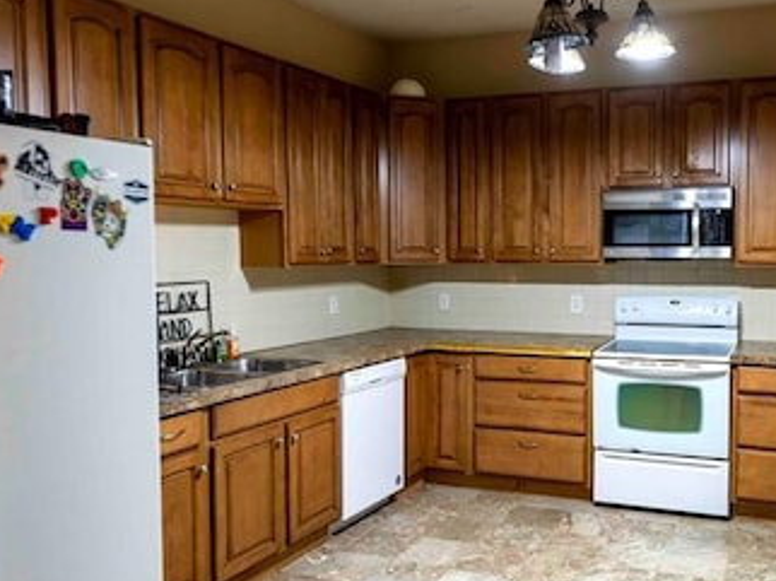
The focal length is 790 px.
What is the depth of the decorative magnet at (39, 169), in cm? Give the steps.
Edge pixels: (36, 142), (36, 194)
Physical span ≈ 10.5 cm
Apparent span = 194 - 142 = 52 px
Distance = focal length × physical span / apparent span = 790 × 10.5 / 52 = 159.5 cm
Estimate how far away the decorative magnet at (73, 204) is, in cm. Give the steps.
Edge pixels: (78, 179), (72, 230)
Physical span ≈ 10.9 cm
Apparent span = √((78 - 72)² + (230 - 179)²) = 51 px
Distance = focal length × physical span / apparent span = 790 × 10.9 / 51 = 168.8 cm
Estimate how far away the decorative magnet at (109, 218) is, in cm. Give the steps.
Edge pixels: (108, 194), (111, 250)
Physical span ≈ 12.2 cm
Apparent span = √((111 - 108)² + (250 - 194)²) = 56 px
Distance = focal length × physical span / apparent span = 790 × 12.2 / 56 = 172.1 cm
